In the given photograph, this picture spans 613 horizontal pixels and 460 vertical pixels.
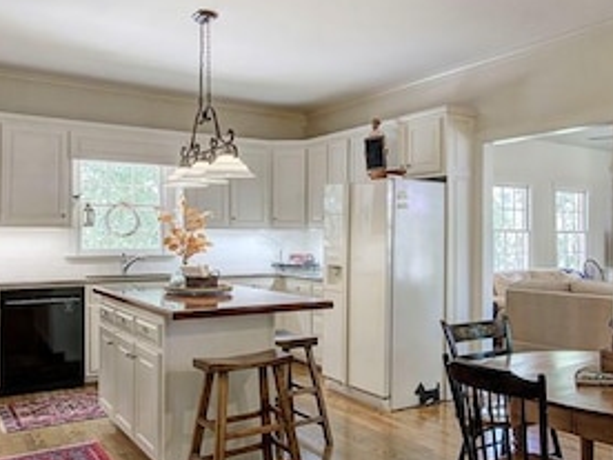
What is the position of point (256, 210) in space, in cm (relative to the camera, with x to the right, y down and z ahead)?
(-46, -20, 683)

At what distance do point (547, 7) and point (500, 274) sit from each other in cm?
458

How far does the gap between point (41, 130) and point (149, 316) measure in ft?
9.29

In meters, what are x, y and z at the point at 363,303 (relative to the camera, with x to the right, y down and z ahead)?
(0.47, 0.58, 5.07)

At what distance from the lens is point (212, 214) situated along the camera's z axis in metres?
6.59

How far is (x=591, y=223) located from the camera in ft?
30.9

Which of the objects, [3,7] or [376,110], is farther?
[376,110]

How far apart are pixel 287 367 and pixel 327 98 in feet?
12.3

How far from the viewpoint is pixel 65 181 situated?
5985 mm

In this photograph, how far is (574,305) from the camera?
6.40 metres

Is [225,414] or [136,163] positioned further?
[136,163]

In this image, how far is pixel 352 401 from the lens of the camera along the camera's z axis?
5.13 metres

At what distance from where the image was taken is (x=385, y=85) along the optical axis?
6.00 meters

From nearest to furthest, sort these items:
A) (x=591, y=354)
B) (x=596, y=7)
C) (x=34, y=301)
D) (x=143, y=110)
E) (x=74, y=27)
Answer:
(x=591, y=354) < (x=596, y=7) < (x=74, y=27) < (x=34, y=301) < (x=143, y=110)

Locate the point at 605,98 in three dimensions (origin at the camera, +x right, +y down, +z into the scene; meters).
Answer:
(1.93, -0.84, 3.98)

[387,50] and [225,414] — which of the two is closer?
[225,414]

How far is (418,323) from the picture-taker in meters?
4.94

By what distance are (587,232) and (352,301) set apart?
18.9ft

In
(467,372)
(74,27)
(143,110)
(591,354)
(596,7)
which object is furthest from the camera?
(143,110)

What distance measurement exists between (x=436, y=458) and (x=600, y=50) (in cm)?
278

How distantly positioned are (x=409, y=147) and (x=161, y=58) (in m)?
2.08

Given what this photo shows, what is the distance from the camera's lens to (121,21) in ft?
14.8

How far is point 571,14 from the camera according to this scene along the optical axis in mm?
3908
